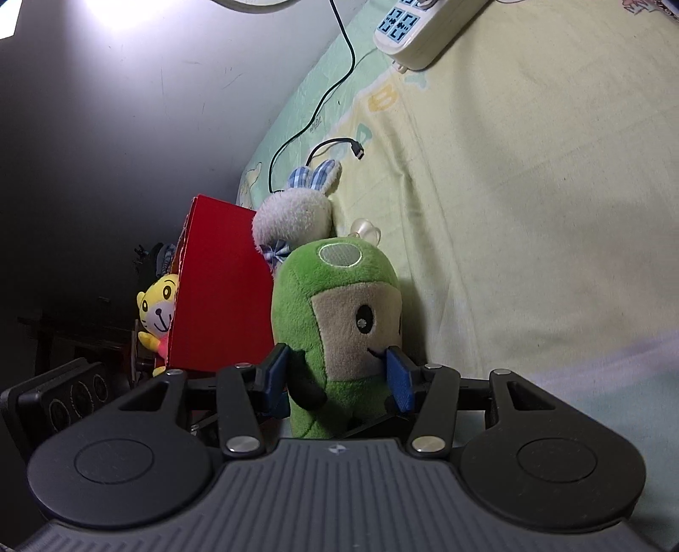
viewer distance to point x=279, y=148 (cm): 51.7
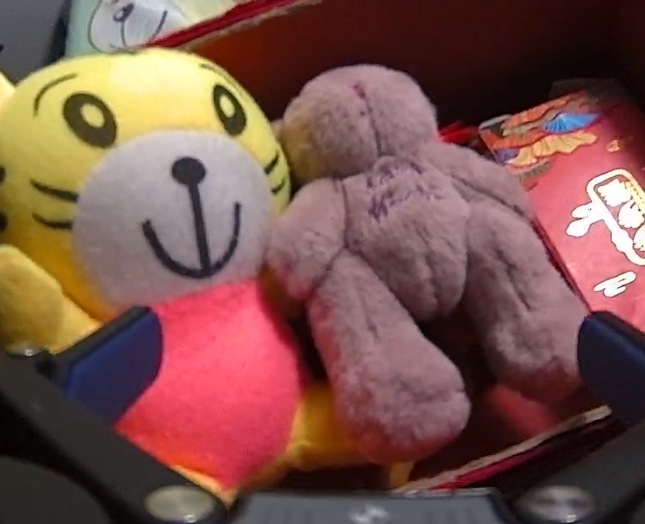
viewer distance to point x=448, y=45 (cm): 27.9
